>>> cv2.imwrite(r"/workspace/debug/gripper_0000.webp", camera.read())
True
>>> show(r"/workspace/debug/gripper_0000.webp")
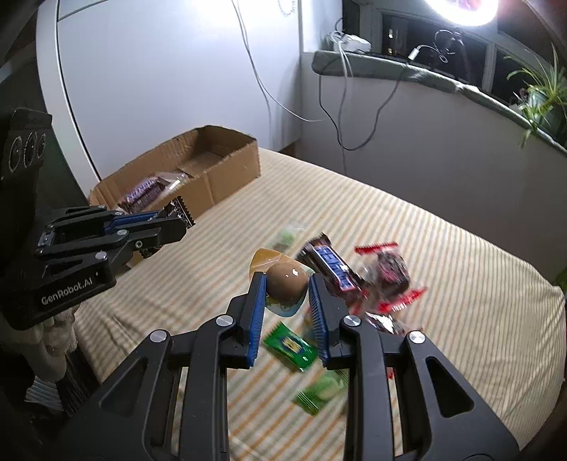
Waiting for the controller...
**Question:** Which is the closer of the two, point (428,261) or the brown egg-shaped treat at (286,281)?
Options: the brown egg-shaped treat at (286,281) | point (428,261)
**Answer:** the brown egg-shaped treat at (286,281)

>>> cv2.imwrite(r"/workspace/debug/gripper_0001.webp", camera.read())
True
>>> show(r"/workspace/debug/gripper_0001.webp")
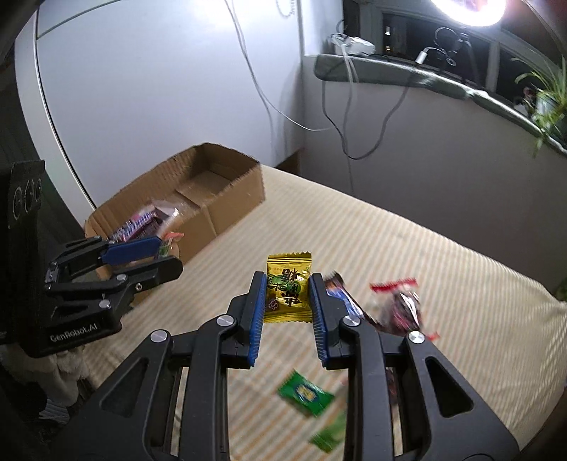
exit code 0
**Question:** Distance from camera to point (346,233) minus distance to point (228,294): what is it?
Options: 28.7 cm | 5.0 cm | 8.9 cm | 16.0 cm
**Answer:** 5.0 cm

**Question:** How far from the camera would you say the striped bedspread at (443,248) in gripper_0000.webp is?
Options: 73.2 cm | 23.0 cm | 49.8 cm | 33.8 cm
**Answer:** 23.0 cm

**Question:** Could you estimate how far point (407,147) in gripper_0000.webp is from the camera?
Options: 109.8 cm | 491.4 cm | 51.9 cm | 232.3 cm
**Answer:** 51.9 cm

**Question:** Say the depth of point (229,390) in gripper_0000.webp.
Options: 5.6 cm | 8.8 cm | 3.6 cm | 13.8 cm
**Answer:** 13.8 cm

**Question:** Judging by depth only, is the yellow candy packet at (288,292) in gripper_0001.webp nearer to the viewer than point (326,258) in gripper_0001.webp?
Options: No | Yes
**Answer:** Yes

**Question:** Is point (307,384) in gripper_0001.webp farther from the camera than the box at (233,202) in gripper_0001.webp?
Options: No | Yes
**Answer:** No

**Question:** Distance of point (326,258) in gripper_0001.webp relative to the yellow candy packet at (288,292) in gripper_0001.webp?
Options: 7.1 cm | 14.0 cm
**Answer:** 14.0 cm

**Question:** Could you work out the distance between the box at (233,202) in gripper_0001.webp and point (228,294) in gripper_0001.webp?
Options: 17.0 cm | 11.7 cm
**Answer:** 11.7 cm

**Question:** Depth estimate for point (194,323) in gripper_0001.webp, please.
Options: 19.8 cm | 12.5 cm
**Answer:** 19.8 cm

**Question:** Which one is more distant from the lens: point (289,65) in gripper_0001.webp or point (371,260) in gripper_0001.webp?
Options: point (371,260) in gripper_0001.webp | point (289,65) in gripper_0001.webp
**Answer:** point (289,65) in gripper_0001.webp

